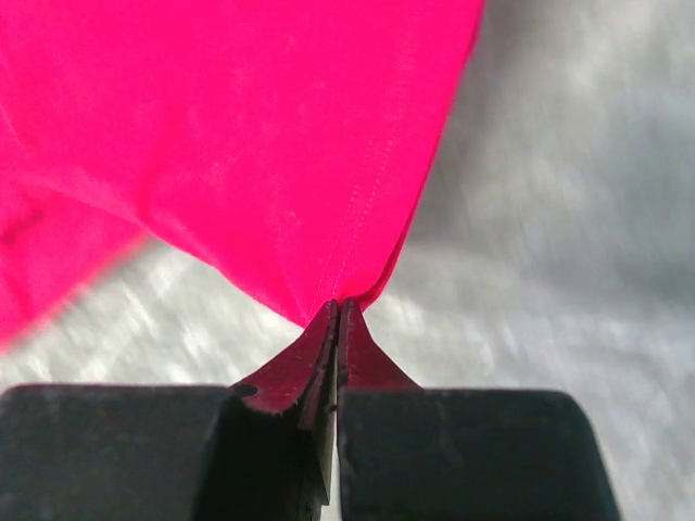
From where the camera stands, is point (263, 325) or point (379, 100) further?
point (263, 325)

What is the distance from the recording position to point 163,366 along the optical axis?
0.27 meters

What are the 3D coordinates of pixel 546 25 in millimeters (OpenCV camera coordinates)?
(73, -89, 162)

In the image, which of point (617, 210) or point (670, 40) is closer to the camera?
point (670, 40)

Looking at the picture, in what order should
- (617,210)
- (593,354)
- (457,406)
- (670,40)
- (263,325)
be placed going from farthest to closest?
(263,325) > (593,354) > (617,210) > (670,40) > (457,406)

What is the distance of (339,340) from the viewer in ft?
0.35

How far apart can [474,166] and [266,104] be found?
0.09 m

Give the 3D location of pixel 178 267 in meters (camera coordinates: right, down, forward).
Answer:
(-0.100, 0.005, 0.241)

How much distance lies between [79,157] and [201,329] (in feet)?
0.37

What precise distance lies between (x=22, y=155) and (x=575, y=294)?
0.28m

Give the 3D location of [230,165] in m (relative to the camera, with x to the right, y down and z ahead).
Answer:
(-0.057, -0.042, 0.194)

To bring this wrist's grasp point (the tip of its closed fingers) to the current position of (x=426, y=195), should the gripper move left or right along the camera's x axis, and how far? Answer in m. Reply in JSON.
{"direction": "right", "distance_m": 0.038}

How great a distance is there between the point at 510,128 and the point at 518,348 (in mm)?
110

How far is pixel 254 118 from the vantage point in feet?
0.61

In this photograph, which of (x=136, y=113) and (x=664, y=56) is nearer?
(x=664, y=56)

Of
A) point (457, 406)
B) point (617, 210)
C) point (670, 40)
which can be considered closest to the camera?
point (457, 406)

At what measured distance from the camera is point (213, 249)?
203 millimetres

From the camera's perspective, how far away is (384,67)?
0.555ft

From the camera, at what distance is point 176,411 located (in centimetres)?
3.3

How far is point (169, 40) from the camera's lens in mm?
186

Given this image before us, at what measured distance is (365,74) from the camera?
171 mm

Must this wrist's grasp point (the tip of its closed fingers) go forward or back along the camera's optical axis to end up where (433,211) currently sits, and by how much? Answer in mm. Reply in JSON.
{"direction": "forward", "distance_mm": 50}

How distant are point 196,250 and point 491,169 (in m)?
0.14

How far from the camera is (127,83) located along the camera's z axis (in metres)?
0.20

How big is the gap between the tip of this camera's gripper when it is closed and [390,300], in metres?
0.08

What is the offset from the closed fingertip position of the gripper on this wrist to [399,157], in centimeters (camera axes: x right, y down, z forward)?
(2.3, -6.0, 2.8)

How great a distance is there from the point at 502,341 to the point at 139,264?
20.5cm
